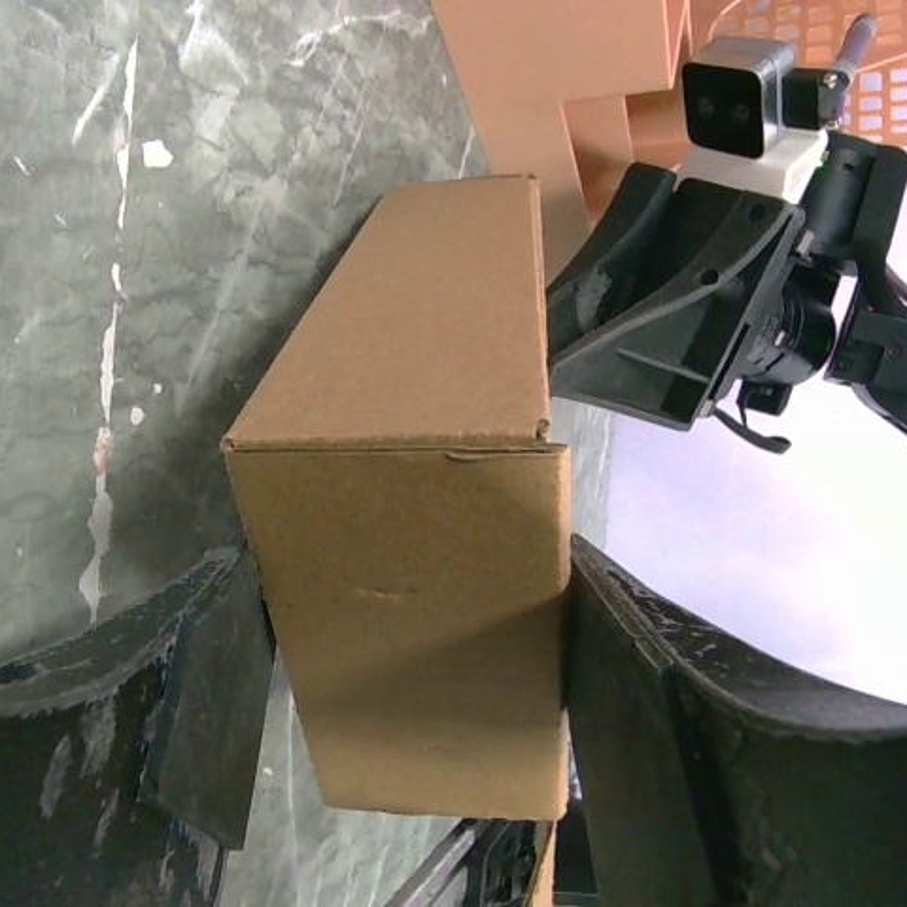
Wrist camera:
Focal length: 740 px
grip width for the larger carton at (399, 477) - 0.051 m
